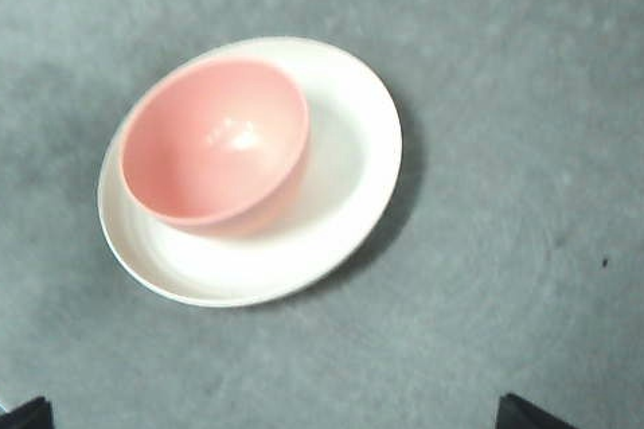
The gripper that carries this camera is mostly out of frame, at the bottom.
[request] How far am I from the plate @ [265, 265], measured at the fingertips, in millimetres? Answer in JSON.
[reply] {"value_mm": 246}
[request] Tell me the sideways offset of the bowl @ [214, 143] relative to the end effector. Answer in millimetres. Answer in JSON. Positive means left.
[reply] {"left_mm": 40}
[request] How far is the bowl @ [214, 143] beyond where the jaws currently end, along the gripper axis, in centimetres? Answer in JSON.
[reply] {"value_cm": 30.5}
